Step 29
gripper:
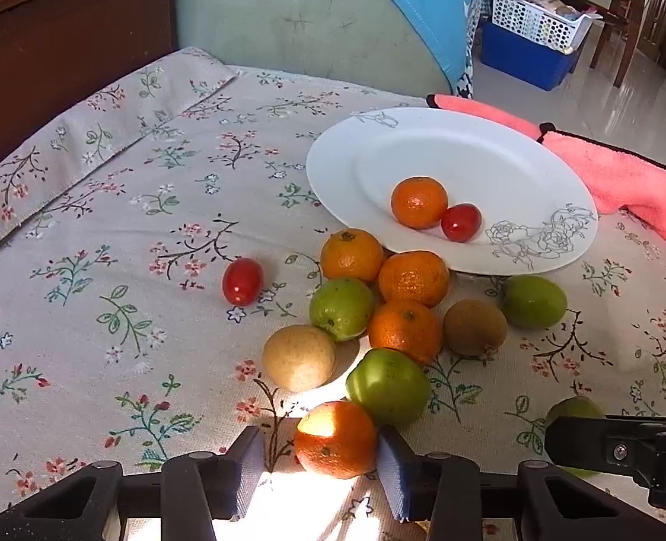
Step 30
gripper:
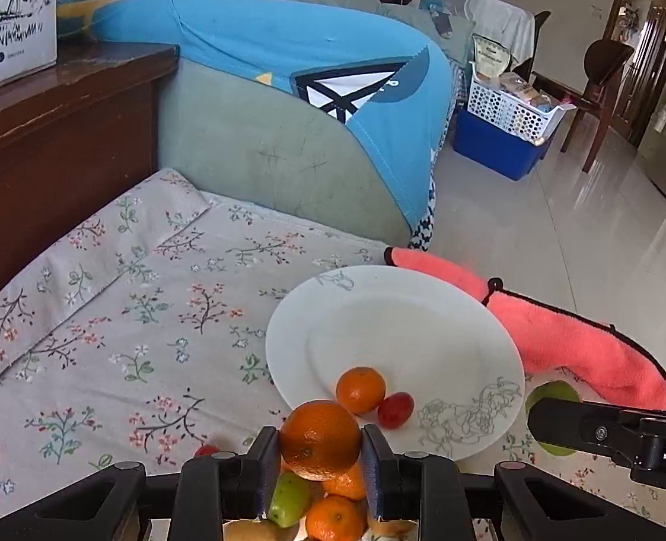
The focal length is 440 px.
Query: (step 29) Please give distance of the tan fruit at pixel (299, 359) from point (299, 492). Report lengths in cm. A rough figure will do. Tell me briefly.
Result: About 5 cm.
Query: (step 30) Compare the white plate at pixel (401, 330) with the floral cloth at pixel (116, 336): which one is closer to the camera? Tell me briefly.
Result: The floral cloth, by the look of it.
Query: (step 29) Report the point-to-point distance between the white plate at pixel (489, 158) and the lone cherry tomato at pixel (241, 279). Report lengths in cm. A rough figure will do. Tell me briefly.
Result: Close to 23 cm.
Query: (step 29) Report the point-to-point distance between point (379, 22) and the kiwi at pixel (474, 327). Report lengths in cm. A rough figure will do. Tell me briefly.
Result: Estimated: 35 cm.
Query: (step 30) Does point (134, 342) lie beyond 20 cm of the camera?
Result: yes
